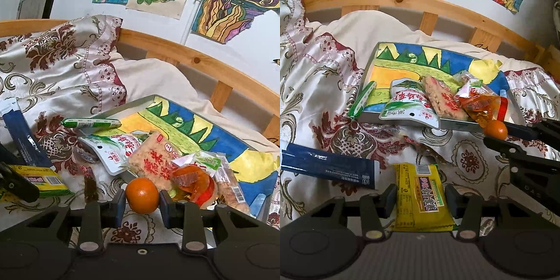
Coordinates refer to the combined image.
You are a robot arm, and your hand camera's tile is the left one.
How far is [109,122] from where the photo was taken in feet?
1.19

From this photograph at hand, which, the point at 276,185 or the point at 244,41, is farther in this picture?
the point at 244,41

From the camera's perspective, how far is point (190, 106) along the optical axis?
0.48 meters

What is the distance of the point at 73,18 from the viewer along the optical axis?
2.668ft

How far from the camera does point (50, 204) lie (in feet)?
0.68

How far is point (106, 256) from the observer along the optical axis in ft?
0.16

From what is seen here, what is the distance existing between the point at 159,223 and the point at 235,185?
141mm

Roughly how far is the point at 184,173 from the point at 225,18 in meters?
0.53

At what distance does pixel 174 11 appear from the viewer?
0.52m

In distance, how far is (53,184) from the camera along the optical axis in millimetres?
186

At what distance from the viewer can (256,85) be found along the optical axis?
0.41 m

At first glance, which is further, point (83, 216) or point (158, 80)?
point (158, 80)

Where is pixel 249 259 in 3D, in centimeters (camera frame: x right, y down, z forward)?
(3.5, 3.8, 4.0)

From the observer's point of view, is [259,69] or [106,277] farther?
[259,69]

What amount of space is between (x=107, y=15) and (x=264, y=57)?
21.47 inches

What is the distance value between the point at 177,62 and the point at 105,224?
21.41 inches

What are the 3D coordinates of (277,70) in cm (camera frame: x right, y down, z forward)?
(41.5, -22.0, 39.8)
